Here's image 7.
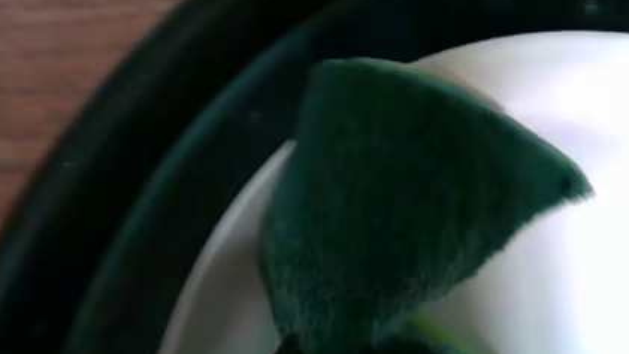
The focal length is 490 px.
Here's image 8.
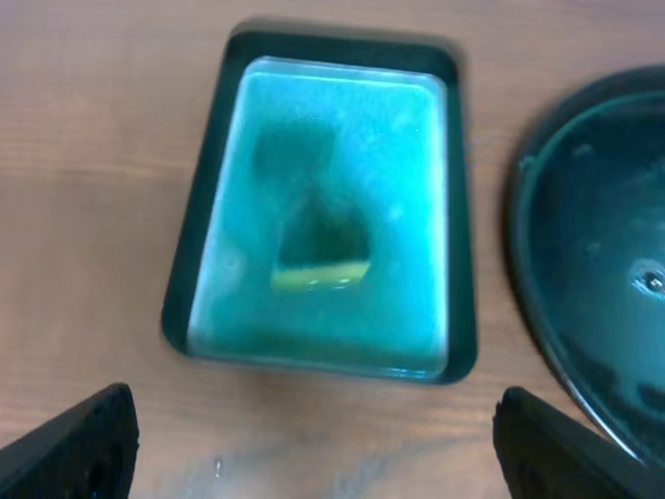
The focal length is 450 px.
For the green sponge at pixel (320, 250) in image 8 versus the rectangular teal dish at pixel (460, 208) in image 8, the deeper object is the rectangular teal dish.
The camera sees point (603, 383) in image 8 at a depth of 298 mm.
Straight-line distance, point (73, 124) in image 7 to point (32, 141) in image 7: 12 mm.
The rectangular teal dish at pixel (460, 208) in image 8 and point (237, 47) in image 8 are 225 mm apart.
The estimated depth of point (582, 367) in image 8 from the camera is 300 mm.
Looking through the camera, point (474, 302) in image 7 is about 131 mm away.
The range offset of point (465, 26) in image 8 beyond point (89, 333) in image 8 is 135 mm.
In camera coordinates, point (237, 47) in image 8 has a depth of 371 mm.
